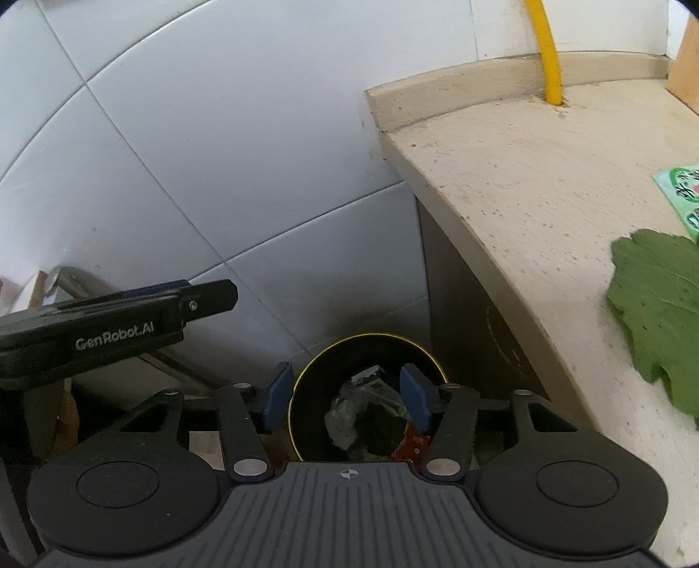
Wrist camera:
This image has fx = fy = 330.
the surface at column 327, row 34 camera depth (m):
0.197
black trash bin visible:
Yes.
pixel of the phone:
No phone in this image.
